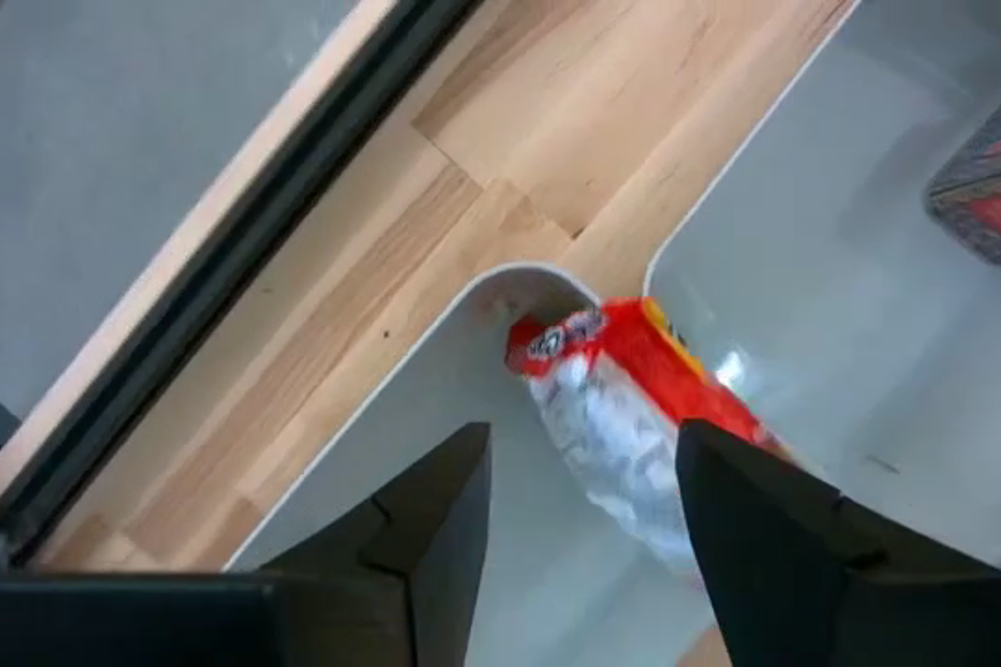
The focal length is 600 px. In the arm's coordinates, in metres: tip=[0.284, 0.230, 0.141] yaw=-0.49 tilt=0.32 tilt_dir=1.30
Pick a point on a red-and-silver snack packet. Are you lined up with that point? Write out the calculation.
Red-and-silver snack packet: pixel (623, 399)
Where the gripper would land: (585, 418)
Gap right in the picture ≈ 0.009 m
Gap up in the picture ≈ 0.005 m
Picture right, in the arm's axes = (cos(yaw), sin(yaw)) = (cos(-0.49), sin(-0.49)) = (0.882, -0.471)
Picture up, in the arm's axes = (-sin(yaw), cos(yaw)) = (0.471, 0.882)
Move = gap right × picture right + gap up × picture up = 0.009 × (0.882, -0.471) + 0.005 × (0.471, 0.882) = (0.010, 0.000) m
Goal = tip + move = (0.284, 0.230) + (0.010, 0.000) = (0.294, 0.230) m
Length of the move = √(0.010² + 0.000²) = 0.010 m
Lined up (within 0.02 m)? 0.010 < 0.02, so yes
